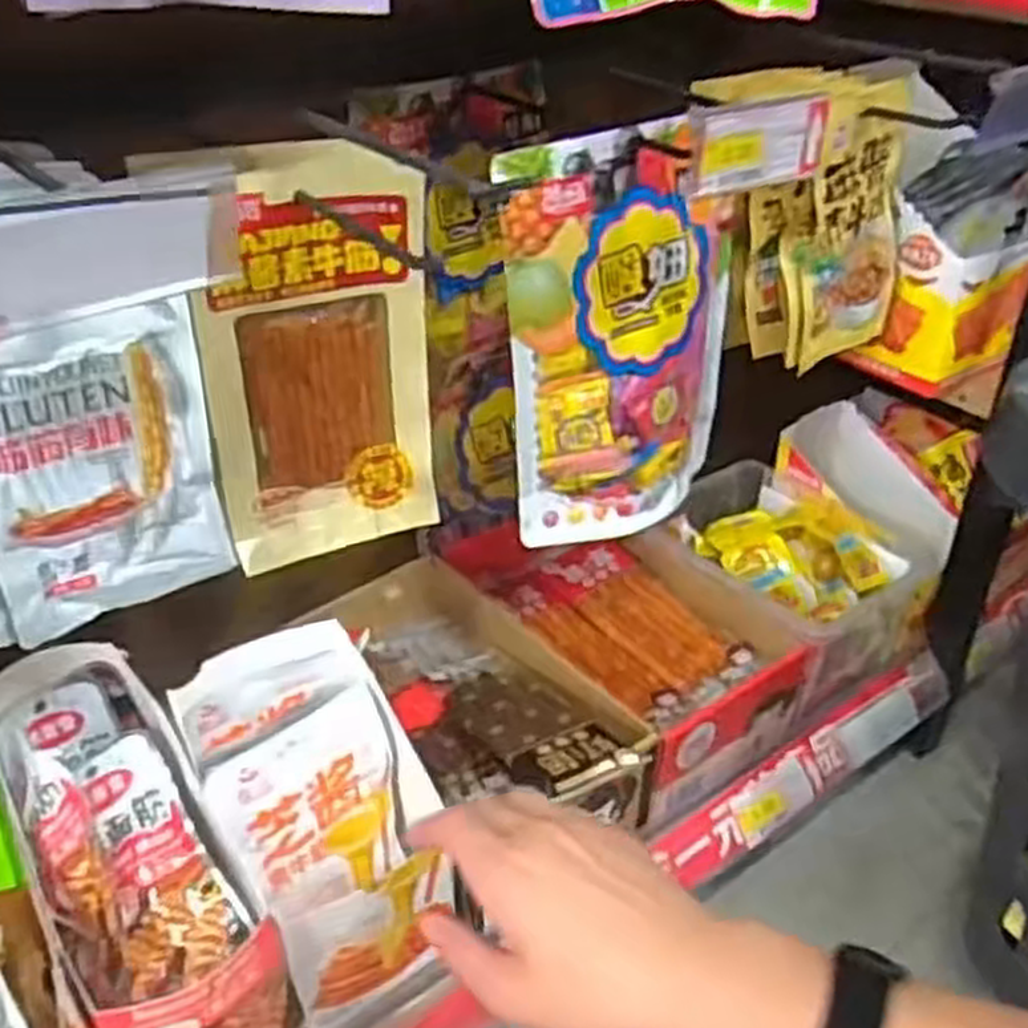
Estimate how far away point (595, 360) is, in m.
0.641
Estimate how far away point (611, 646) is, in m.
0.772
